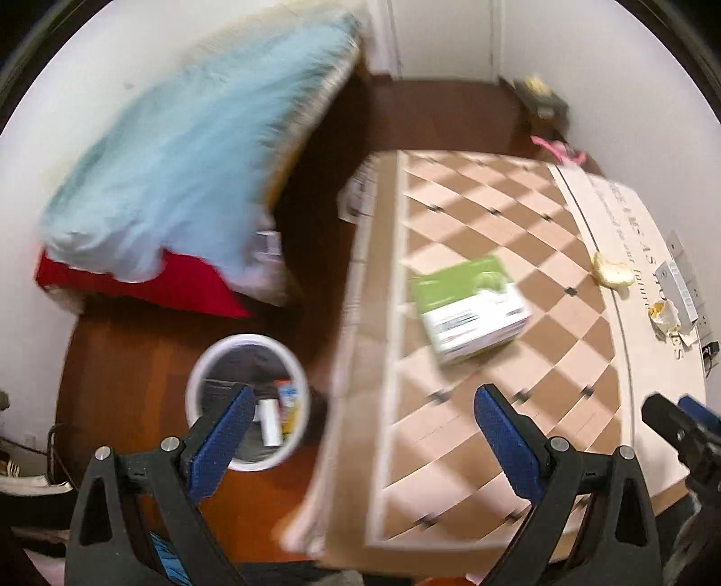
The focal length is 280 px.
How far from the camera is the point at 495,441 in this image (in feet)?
0.291

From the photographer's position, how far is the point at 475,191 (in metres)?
0.359

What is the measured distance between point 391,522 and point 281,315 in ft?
2.338

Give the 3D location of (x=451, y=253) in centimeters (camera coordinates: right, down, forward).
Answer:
(10.5, -6.2, 31.2)

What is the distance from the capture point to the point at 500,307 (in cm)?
20.9

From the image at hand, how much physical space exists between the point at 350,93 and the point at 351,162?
1114 mm

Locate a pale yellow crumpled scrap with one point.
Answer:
(611, 275)

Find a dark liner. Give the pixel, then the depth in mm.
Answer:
[242, 367], 547 mm

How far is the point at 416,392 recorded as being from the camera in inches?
9.65

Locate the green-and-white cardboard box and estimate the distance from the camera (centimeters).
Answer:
[470, 309], 21.2 centimeters

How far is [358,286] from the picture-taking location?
12.13 inches

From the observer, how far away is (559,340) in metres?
0.242

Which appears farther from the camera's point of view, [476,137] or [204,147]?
[476,137]

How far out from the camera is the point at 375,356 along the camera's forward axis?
268 mm

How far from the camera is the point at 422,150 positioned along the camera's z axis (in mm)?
1150

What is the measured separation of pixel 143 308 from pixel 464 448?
1303 millimetres

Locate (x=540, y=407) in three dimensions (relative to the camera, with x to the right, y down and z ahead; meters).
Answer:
(0.173, 0.099, 0.215)

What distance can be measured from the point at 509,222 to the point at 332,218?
76.7 centimetres

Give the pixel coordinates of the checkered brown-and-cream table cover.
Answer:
[499, 391]

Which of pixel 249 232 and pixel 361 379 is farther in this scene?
pixel 249 232

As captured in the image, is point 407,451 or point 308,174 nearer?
point 407,451
